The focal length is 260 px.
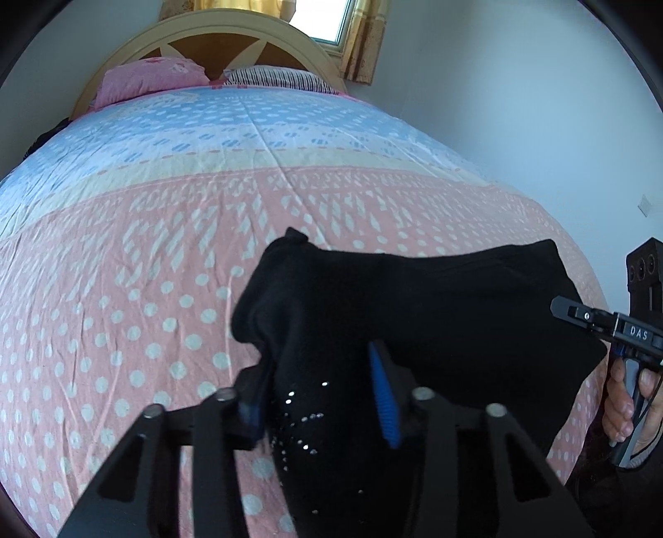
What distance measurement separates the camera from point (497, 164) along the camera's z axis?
3.913 ft

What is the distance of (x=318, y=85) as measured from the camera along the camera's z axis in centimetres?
110.1

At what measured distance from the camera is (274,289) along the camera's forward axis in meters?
0.126

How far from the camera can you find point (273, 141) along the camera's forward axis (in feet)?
1.145

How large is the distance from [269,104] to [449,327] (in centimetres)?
74.8

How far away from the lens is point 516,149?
104.0 cm

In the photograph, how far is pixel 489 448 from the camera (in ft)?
0.159

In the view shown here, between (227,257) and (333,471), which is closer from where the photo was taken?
(333,471)

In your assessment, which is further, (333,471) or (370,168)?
(370,168)

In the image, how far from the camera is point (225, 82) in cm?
92.6

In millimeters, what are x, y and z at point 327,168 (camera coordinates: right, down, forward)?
(4, -147, 306)

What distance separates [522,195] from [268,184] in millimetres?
739

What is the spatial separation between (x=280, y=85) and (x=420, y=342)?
144.4 cm

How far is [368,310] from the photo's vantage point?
132 mm

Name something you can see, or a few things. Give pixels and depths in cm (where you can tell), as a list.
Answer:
- striped pillow [277, 78]: 101.4 cm
- curved wooden headboard [232, 45]
- pink pillow [149, 78]
- black pants [435, 314]: 14.2 cm
- bed [165, 248]: 16.3 cm

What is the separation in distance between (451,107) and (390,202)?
1.816m

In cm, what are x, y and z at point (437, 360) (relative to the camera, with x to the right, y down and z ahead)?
(6.4, 4.4, 12.8)

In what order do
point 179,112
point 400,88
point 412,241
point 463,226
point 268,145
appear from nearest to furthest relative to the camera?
1. point 412,241
2. point 463,226
3. point 268,145
4. point 179,112
5. point 400,88
